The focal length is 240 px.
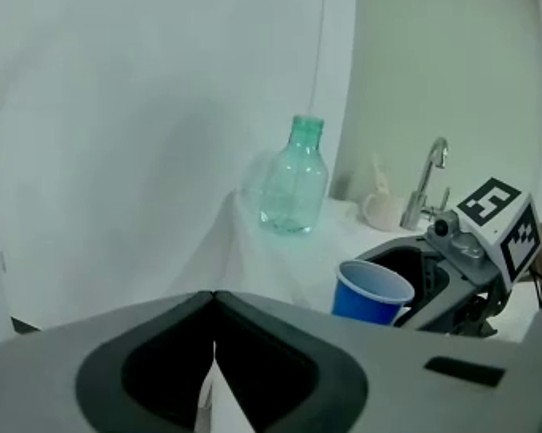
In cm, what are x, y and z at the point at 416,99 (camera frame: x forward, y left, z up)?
(81.3, -57.1, 41.1)

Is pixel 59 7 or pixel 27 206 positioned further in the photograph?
pixel 27 206

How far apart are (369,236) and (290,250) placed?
0.856 feet

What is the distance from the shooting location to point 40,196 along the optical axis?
521 mm

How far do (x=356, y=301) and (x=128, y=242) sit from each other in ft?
2.065

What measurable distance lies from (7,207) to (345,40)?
1.185m

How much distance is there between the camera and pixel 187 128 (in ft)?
1.800

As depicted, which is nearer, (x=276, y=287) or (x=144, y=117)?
(x=276, y=287)

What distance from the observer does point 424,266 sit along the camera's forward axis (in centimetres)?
25.0

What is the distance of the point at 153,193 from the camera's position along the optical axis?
58.6 cm

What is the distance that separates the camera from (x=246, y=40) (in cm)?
50.5

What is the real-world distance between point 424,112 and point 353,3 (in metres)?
0.511

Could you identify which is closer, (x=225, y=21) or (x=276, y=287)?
(x=276, y=287)

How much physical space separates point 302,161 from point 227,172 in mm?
213

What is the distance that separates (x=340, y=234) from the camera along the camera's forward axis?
1.958 ft

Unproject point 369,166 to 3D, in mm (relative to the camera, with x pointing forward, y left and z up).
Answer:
(829, -345, 165)

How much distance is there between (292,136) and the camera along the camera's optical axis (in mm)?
484

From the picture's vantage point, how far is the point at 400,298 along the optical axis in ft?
0.687

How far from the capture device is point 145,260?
64.5 cm

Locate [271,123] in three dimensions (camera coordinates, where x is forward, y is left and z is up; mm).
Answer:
(585, -8, 235)

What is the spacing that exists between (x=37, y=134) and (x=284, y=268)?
75.9 centimetres
